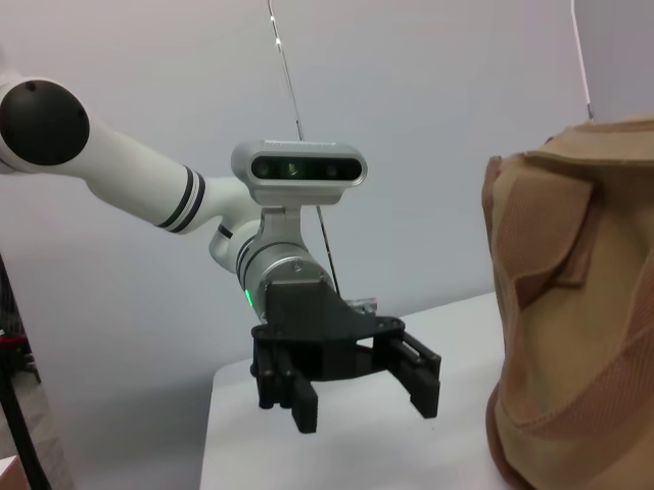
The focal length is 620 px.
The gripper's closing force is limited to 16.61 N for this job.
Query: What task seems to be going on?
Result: Handling a fabric bag
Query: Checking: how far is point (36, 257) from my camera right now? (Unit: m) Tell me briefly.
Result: 0.795 metres.
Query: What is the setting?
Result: It is an indoor workspace with a white table against a pale wall.
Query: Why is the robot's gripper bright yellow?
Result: The gripper is not yellow; it is black.
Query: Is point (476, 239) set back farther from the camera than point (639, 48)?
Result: Yep
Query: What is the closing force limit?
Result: The closing force limit is 16.61 N.
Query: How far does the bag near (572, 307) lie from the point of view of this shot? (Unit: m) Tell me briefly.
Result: 0.359 metres.
